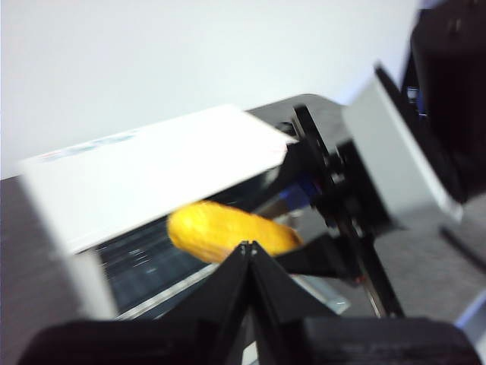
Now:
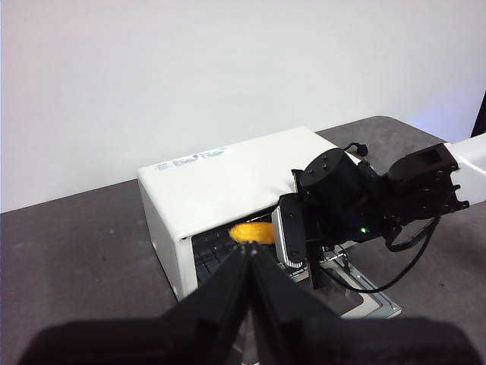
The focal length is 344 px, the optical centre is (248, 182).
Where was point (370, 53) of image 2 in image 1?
[298, 25]
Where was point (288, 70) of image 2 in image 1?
[212, 40]
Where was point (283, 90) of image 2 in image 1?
[208, 64]
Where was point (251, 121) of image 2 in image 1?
[173, 99]
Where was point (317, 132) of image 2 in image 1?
[246, 111]
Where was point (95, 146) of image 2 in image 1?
out of view
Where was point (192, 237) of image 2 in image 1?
[95, 249]
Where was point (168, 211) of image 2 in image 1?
[59, 217]
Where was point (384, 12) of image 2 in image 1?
out of view
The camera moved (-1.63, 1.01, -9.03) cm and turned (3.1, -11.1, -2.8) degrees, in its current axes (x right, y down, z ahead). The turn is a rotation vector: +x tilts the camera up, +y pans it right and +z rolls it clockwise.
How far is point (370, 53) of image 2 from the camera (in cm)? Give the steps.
In image 1: (298, 25)
Lens distortion: small
Without the rotation = (298, 25) rotated by (-3.1, 11.1, 2.8) degrees = (374, 44)
Parallax in y = 44 - 53 = -9 px, too small to triangulate
Depth: about 107.7 cm
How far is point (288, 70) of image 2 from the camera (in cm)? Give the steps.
In image 1: (212, 40)
Lens distortion: small
Without the rotation = (212, 40) rotated by (-3.1, 11.1, 2.8) degrees = (285, 61)
Parallax in y = 61 - 70 = -9 px, too small to triangulate
Depth: about 97.5 cm
